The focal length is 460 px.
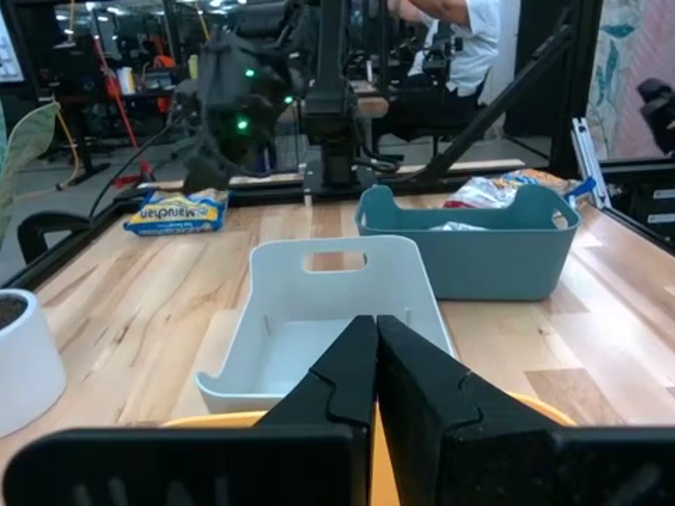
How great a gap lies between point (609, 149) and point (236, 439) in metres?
4.169

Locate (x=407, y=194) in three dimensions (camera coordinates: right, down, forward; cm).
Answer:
(11.6, -9.8, 76.7)

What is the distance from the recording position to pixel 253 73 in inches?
19.42

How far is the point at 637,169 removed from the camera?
0.754m

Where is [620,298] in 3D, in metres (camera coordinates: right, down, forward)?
(0.270, 0.044, 0.435)

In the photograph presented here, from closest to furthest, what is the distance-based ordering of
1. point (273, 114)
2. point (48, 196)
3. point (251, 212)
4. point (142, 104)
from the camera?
point (273, 114) < point (251, 212) < point (48, 196) < point (142, 104)

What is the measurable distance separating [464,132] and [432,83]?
1614mm

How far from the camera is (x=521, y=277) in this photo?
0.414 m

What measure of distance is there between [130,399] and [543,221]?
434mm

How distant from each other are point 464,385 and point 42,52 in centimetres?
526.6

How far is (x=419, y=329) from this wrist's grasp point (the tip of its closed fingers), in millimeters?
252

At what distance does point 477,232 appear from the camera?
1.296 feet

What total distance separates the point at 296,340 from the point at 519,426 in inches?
13.59

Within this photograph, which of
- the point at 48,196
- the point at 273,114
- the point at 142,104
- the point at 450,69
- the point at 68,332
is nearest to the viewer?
the point at 68,332

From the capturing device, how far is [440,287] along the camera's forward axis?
434mm

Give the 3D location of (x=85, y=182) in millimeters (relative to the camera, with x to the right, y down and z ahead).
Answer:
(-2430, -683, 4320)

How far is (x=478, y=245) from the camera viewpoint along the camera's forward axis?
40.2 cm

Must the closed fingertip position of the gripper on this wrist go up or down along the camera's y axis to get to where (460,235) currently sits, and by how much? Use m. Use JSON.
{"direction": "up", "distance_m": 0.035}

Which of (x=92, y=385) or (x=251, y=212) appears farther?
(x=251, y=212)

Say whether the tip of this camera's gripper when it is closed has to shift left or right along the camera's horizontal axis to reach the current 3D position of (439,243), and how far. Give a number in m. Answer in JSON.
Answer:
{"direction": "right", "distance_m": 0.082}

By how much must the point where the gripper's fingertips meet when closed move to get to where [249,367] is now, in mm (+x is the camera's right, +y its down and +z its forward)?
(-72, 63, 220)

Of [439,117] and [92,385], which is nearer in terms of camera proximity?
[92,385]

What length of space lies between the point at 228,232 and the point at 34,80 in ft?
15.624

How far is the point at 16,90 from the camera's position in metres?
4.465

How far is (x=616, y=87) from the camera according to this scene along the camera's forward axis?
3.465 metres

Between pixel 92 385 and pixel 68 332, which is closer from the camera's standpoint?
pixel 92 385

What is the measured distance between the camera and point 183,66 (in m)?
4.289
